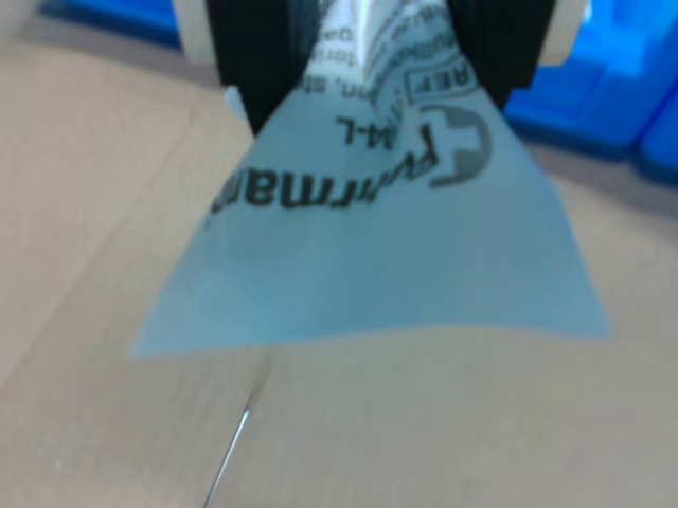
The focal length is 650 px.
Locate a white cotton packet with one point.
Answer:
[371, 255]

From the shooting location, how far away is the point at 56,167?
274 millimetres

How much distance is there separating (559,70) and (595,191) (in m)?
0.062

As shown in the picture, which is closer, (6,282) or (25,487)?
(25,487)

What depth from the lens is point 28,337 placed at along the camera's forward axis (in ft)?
0.740

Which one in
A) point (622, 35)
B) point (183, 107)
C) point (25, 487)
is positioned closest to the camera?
point (25, 487)

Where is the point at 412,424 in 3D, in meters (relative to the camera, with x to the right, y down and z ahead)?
(0.024, 0.058, 0.221)

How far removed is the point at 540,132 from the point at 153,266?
18.7 cm

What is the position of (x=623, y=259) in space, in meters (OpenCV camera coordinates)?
(0.118, 0.003, 0.277)

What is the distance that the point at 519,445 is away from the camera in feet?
0.725

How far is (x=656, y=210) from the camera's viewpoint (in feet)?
0.976

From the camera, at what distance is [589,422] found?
9.01 inches

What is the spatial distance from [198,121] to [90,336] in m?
0.118

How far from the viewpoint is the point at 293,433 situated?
213mm

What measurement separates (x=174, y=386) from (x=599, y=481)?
143 millimetres

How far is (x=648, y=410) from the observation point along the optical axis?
0.235 m

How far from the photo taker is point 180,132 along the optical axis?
0.971ft

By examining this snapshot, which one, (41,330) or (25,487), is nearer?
(25,487)
